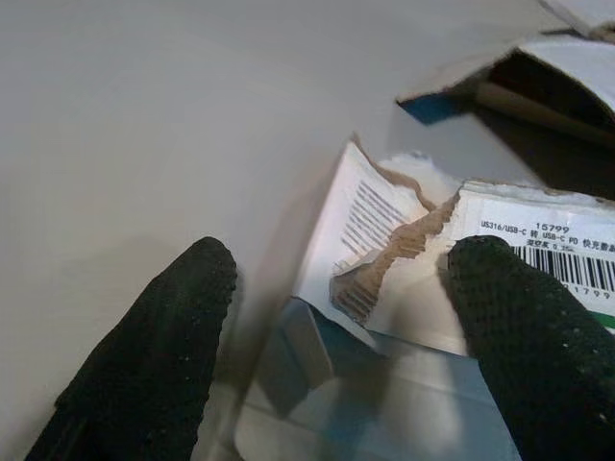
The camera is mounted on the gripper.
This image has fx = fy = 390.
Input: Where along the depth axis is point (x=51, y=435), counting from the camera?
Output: 5.5cm
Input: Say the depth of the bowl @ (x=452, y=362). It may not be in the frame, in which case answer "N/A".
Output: N/A
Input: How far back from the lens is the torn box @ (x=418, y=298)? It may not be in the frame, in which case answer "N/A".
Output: 10.4cm
